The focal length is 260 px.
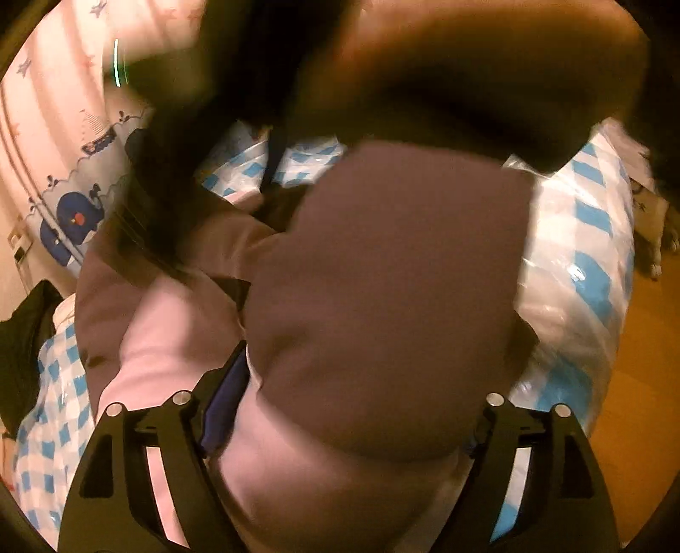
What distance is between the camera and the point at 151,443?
0.055 m

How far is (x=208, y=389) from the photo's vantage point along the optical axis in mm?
77

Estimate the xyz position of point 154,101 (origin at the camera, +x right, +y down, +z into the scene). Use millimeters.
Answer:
(-61, -58, 56)

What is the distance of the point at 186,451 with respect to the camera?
0.051 meters

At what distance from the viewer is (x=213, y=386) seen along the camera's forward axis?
0.258ft

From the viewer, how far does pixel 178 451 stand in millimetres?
50

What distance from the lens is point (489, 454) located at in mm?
49

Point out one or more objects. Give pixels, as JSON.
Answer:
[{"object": "large brown garment", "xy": [383, 277]}, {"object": "whale-print curtain", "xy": [72, 213]}, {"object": "blue-and-white checked cover", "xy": [587, 264]}]

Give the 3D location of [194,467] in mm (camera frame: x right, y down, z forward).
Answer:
(-37, 49, 46)

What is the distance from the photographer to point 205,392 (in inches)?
2.97

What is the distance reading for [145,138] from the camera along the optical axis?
0.063m
